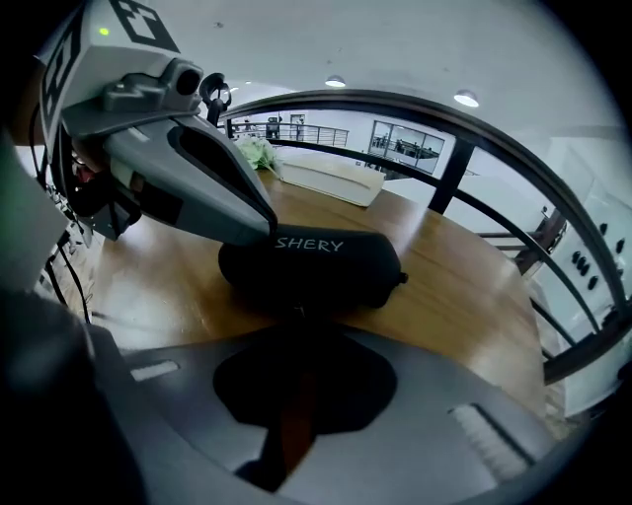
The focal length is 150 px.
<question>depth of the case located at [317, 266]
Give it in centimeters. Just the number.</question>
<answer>11</answer>
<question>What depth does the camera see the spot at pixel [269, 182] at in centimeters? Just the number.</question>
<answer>34</answer>
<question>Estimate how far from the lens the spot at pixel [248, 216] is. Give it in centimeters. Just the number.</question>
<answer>8</answer>
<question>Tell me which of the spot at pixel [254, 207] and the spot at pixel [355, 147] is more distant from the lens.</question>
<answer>spot at pixel [355, 147]</answer>
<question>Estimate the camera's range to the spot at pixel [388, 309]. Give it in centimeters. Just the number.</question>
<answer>13</answer>
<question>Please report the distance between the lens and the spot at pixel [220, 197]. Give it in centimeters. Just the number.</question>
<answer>6</answer>
